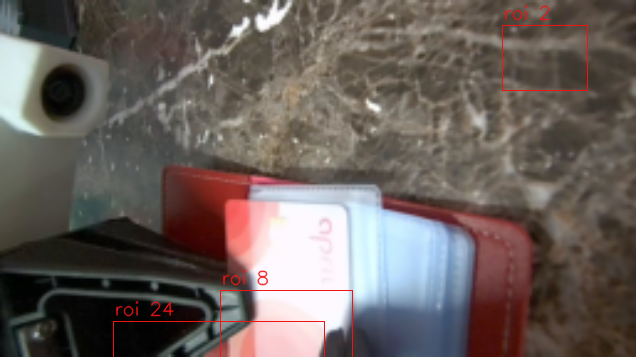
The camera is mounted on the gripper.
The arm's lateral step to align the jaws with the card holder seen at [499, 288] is 3.6 centimetres to the right.
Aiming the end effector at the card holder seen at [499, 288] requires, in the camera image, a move up.
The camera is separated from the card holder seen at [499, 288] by 7.2 centimetres.
